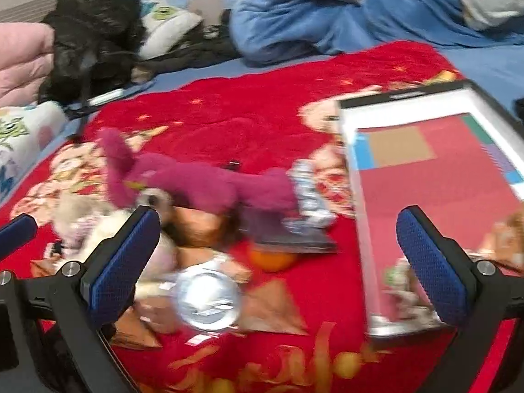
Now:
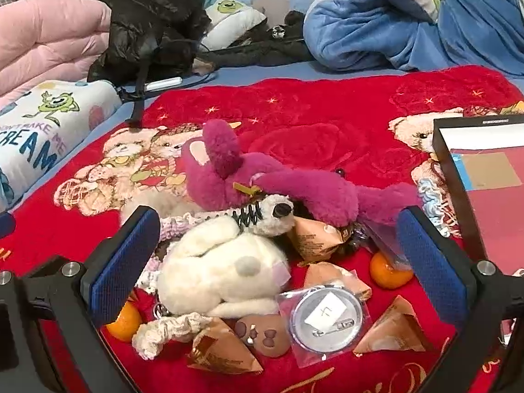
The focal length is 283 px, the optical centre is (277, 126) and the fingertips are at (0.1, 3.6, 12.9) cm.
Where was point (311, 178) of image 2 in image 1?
[188, 171]
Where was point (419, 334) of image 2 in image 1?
[296, 317]
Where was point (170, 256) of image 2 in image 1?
[83, 249]
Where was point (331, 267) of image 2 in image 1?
[208, 251]
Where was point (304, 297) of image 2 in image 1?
[181, 279]
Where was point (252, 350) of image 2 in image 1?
[149, 328]
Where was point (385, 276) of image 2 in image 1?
[260, 259]
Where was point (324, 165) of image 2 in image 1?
[231, 157]
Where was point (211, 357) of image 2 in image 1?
[115, 333]
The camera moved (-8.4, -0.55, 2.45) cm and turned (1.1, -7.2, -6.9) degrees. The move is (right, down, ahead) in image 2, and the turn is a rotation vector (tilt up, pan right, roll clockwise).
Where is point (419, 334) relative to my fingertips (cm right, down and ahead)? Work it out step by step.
Same point in image 1: (296, 317)
Lens distortion: too large to triangulate
Depth by eye ≈ 12.8 cm
Right of the camera ≈ 9.2 cm
Down from the camera ≈ 13.5 cm
Offset = (right, down, depth) - fingertips = (9.2, 13.5, 12.8) - (0.1, 3.6, 12.9) = (9.1, 9.9, -0.1) cm
Would closing now pinch that exact spot? no
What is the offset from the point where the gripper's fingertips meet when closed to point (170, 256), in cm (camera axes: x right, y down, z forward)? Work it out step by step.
Same point in image 1: (83, 249)
Lens distortion: too large to triangulate
Depth by eye ≈ 19.8 cm
Right of the camera ≈ -8.6 cm
Down from the camera ≈ 10.4 cm
Offset = (right, down, depth) - fingertips = (-8.6, 10.4, 19.8) - (0.1, 3.6, 12.9) = (-8.7, 6.8, 6.9) cm
Would closing now pinch that exact spot? no
